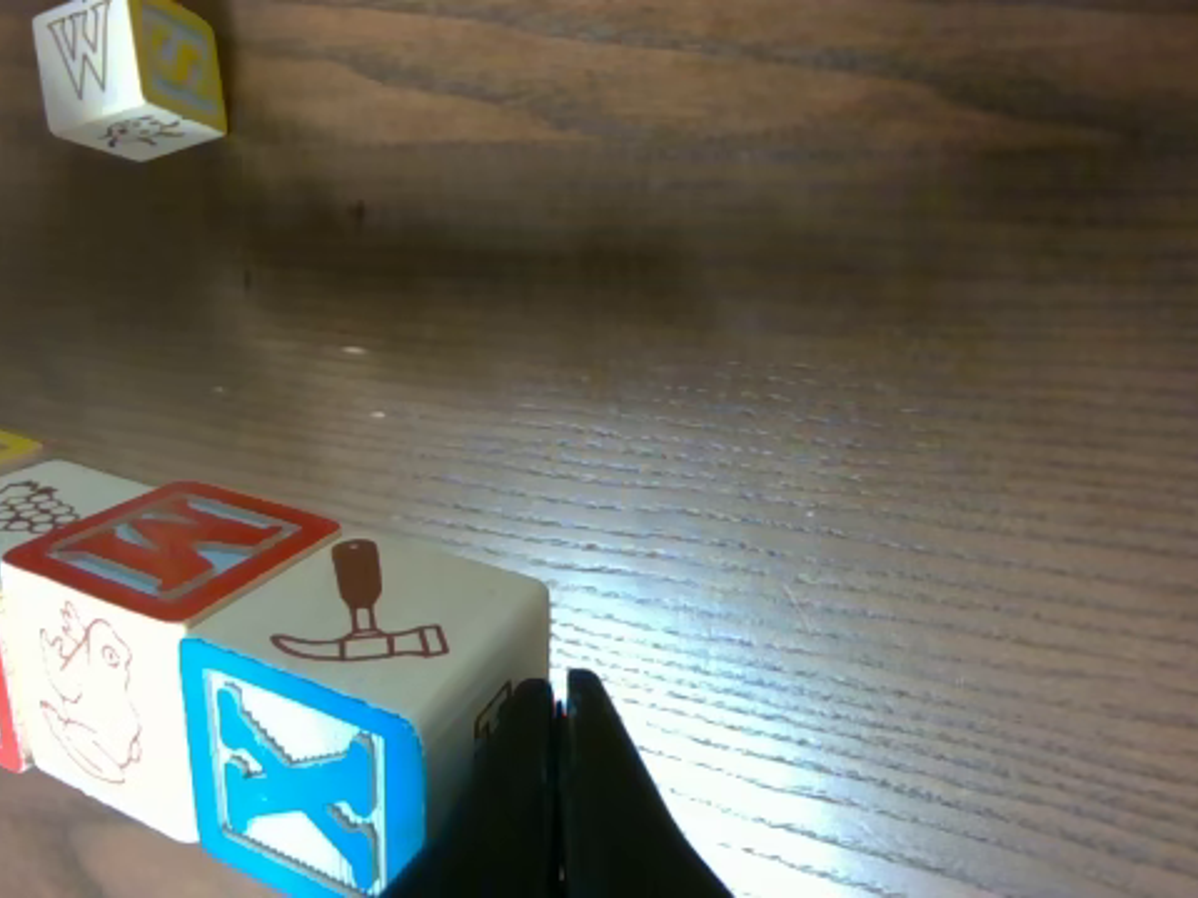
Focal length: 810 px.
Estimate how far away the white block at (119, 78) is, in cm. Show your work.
True span ≈ 4.0 cm
Endpoints: (44, 90), (215, 64)
Span in the image = √((215 − 44)² + (90 − 64)²) = 173 px
Distance from the camera = focal length × true span / span in the image = 810 × 4.0 / 173 = 18.7 cm
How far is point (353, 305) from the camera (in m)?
0.206
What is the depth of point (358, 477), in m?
0.210
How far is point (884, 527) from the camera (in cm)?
16.9
